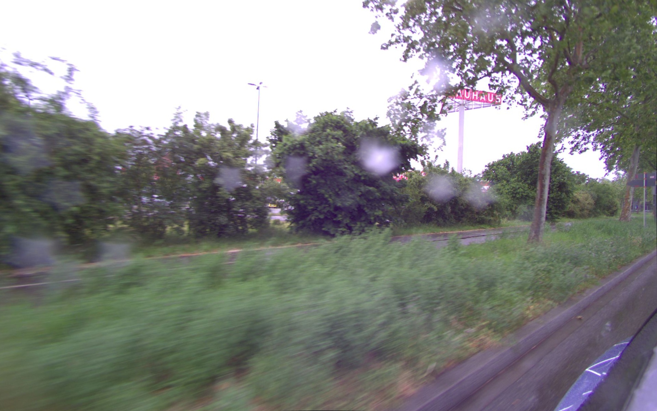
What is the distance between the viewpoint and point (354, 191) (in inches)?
529

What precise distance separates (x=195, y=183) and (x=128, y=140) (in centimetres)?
214

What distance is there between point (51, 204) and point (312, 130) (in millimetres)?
9008

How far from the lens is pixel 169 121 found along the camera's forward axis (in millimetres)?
10016

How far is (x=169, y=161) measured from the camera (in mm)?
10068

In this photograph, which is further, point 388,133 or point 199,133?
point 388,133

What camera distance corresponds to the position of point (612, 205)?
45455mm

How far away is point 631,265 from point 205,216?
11.2m

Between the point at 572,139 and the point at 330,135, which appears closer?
the point at 330,135

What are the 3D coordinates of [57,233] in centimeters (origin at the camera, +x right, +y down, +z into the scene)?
(-626, 72, 798)

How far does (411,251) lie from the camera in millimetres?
6497

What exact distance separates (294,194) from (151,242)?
502 centimetres

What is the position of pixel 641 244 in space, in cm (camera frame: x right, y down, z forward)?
(952, 124, 1018)

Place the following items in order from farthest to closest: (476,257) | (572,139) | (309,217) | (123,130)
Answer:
1. (572,139)
2. (309,217)
3. (123,130)
4. (476,257)

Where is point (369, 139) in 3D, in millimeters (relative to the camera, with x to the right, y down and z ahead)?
(1765, -2317, 13230)

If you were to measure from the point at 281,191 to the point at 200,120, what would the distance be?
324 cm

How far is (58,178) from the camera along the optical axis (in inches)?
256

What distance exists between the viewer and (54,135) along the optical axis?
6763mm

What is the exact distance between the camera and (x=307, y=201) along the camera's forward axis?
1275 centimetres

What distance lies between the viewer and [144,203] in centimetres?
1080

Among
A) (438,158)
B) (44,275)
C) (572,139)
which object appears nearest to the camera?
(44,275)

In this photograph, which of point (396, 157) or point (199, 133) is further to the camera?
point (396, 157)

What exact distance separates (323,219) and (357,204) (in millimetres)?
1412
